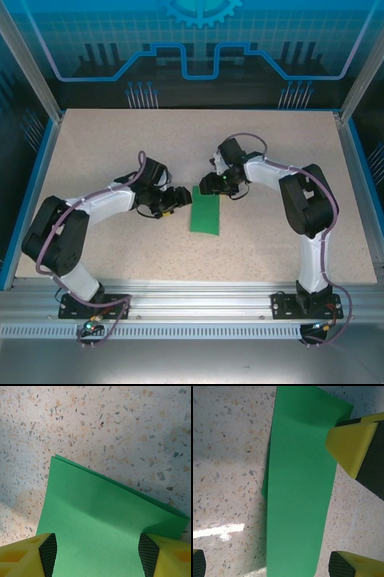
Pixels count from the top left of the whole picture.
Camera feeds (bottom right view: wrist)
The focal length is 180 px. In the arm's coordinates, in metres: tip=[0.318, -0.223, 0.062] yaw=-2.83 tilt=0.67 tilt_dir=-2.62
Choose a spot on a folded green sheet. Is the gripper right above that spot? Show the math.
Folded green sheet: pixel (300, 499)
Where the gripper would land: (225, 520)
Error right in the picture ≈ 0.079 m
Error up in the picture ≈ 0.001 m
Picture right, in the arm's axes = (cos(yaw), sin(yaw)) = (cos(-2.83), sin(-2.83)) = (-0.952, -0.307)
Picture up, in the arm's axes = (-sin(yaw), cos(yaw)) = (0.307, -0.952)
Move = error right · picture right + error up · picture up = 0.079 · (-0.952, -0.307) + 0.001 · (0.307, -0.952) = (-0.075, -0.025) m
Target = tip + move = (0.318, -0.223) + (-0.075, -0.025) = (0.243, -0.248) m
Distance to move = √((-0.075)² + (-0.025)²) = 0.079 m
Lined up (within 0.02 m)? 0.079 ≥ 0.02, so no
